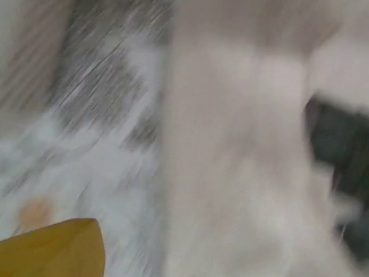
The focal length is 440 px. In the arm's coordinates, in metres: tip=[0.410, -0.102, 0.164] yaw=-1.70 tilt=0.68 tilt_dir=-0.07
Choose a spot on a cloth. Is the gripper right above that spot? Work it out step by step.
Cloth: pixel (257, 175)
Where the gripper would land: (270, 198)
Gap right in the image ≈ -0.007 m
Gap up in the image ≈ 0.011 m
Image right, in the arm's axes = (cos(yaw), sin(yaw)) = (cos(-1.70), sin(-1.70)) = (-0.129, -0.992)
Image up, in the arm's axes = (-sin(yaw), cos(yaw)) = (0.992, -0.129)
Move = gap right × image right + gap up × image up = -0.007 × (-0.129, -0.992) + 0.011 × (0.992, -0.129) = (0.012, 0.006) m
New position = tip + move = (0.410, -0.102) + (0.012, 0.006) = (0.422, -0.096) m
Length of the move = √(0.012² + 0.006²) = 0.013 m
Lined up (within 0.02 m)? 0.013 < 0.02, so yes
